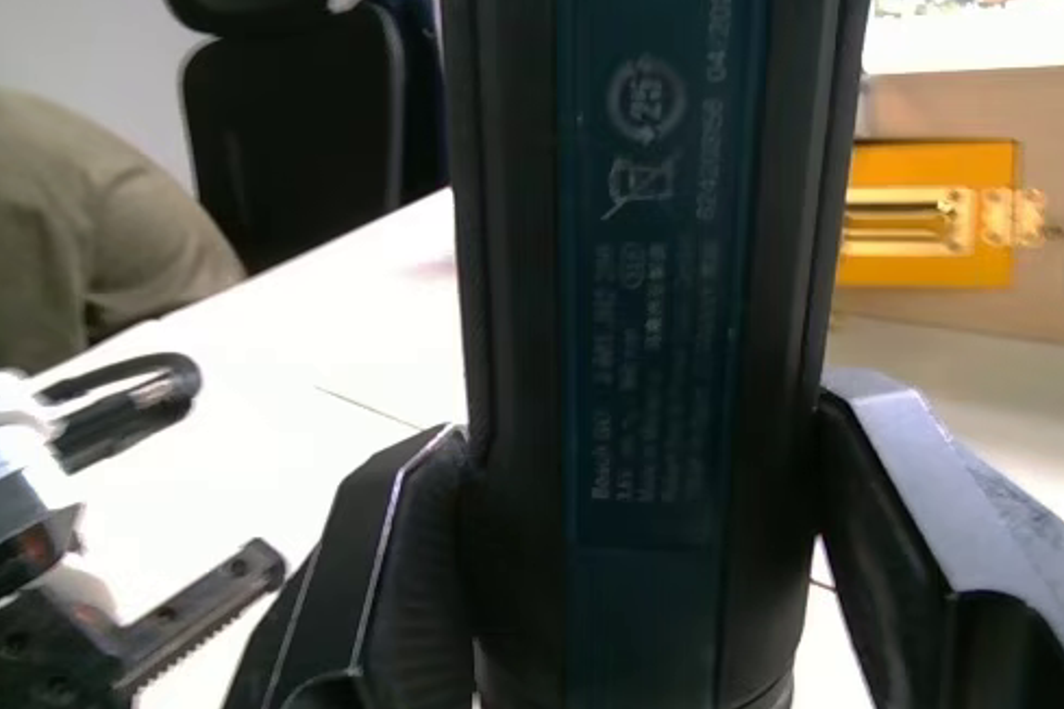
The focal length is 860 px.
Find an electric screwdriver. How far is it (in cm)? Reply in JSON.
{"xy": [656, 29], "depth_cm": 6.2}
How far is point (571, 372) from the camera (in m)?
0.071
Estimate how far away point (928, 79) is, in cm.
32.4
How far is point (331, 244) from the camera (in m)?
0.638
